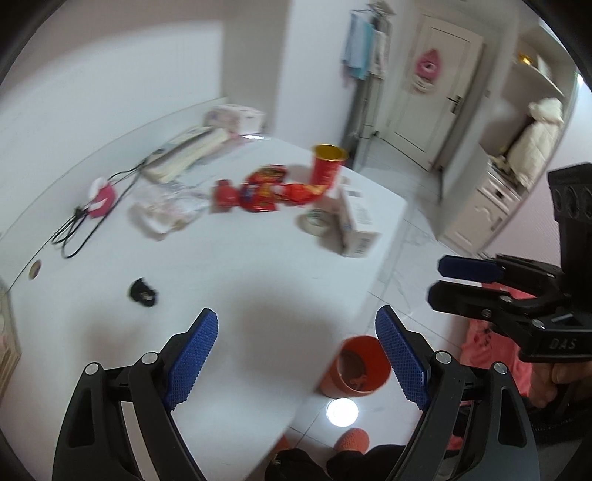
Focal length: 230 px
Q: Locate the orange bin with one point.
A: (357,368)
